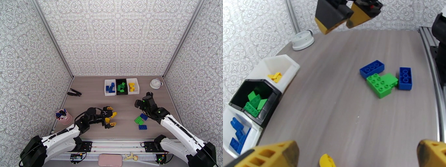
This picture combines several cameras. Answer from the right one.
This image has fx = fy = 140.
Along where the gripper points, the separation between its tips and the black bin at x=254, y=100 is 23.0 centimetres.
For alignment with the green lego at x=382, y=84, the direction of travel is right.
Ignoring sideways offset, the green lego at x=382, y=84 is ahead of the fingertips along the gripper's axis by 22.5 centimetres.
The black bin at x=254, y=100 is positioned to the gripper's left.
